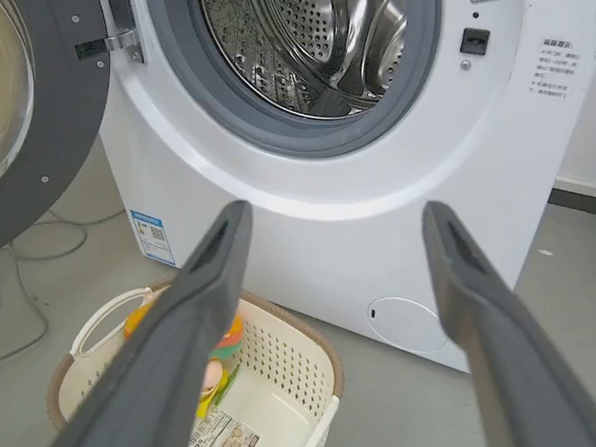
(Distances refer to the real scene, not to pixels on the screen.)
Could you work out the distance between point [313, 277] and point [17, 423]?
Answer: Approximately 46.2 cm
How long would a straight line from point [471, 176] to point [248, 410] be?
Answer: Approximately 43.6 cm
Depth estimate for point [395, 285], please.
Answer: Approximately 57.5 cm
From this vantage point, how far off is point [115, 193]?
Answer: Approximately 105.3 cm
Is it the case that point [68, 171] lies farther from the camera than point [17, 423]?
Answer: No
Looking at this photo, is point [248, 410] farther from the camera than point [471, 176]?
Answer: Yes
I need to know: is point [313, 277] over 110 cm from the camera?
Answer: No
